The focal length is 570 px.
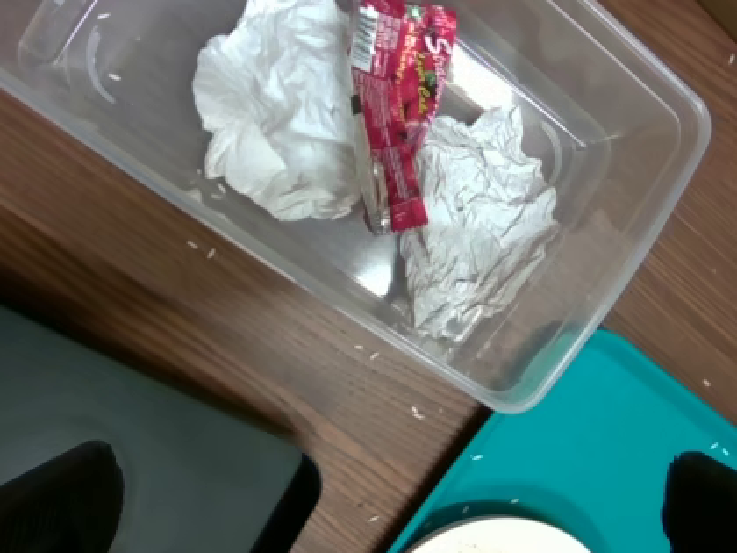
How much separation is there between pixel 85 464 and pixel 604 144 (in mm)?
357

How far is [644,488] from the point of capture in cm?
40.8

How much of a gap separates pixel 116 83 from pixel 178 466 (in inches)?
9.03

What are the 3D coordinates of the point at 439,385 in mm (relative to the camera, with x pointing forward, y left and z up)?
(379, -48, -73)

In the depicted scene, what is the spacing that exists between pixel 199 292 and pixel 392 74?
17.3cm

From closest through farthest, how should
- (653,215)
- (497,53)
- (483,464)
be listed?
1. (653,215)
2. (497,53)
3. (483,464)

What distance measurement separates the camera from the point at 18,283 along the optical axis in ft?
1.102

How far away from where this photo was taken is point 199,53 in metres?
0.311

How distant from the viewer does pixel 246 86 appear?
0.320 m

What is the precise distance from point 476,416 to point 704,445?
0.181m

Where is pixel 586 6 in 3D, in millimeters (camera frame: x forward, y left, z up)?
(262, -103, 128)

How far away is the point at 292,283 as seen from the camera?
360mm

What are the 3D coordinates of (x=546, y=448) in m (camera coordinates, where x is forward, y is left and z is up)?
(0.392, -0.125, -0.120)

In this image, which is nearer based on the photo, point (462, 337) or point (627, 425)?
point (462, 337)

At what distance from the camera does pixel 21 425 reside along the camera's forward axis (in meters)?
0.339

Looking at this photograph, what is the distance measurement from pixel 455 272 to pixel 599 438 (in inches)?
6.65

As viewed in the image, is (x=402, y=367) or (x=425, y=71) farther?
(x=402, y=367)

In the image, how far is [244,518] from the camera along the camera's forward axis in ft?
1.193

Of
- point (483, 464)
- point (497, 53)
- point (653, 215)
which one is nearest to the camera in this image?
point (653, 215)

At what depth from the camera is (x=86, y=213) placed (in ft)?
1.107

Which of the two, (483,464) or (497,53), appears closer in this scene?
(497,53)

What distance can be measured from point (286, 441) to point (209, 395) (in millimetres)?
56

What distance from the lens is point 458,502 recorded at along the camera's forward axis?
0.387 meters
